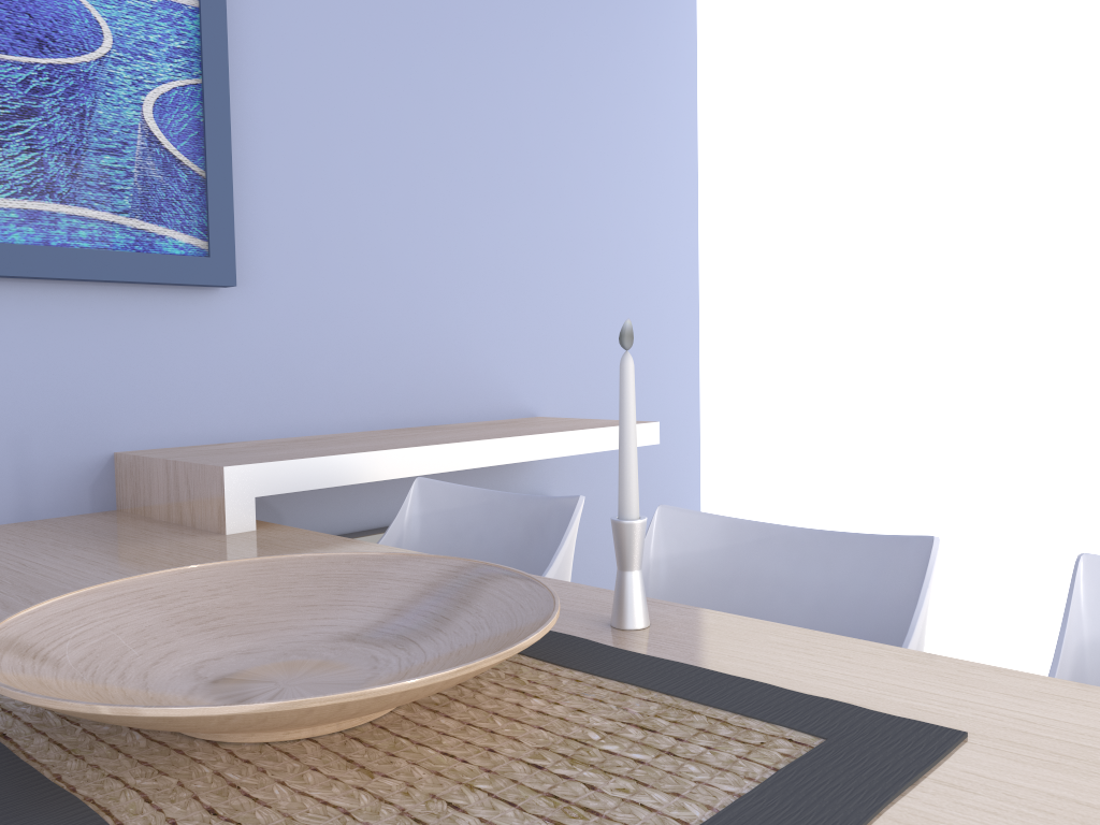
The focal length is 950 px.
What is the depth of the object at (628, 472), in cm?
107.6
